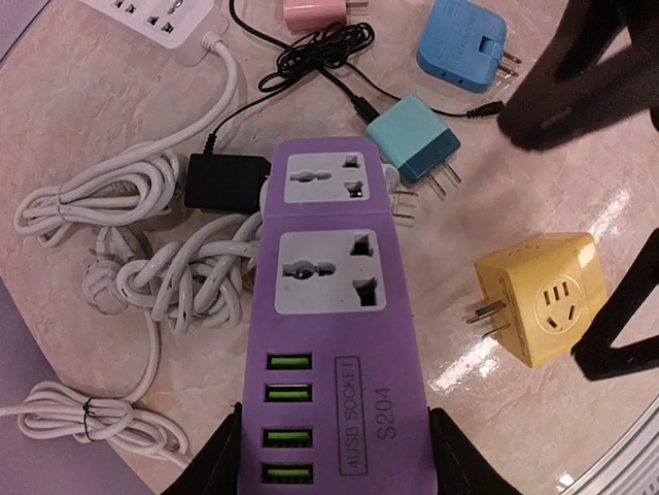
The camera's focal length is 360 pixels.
Tell me the distance from the viewpoint to the spot at (386, 259). Give it in mm. Reply in plain English.
Answer: Looks like 115 millimeters.
Relative to the camera, is the spot at (473, 147) farther off than the spot at (266, 255)?
Answer: yes
Guess how far the worktop at (535, 434) is from the lens. Give it in mm. Reply in plain English.
Answer: Somewhere near 224 millimeters.
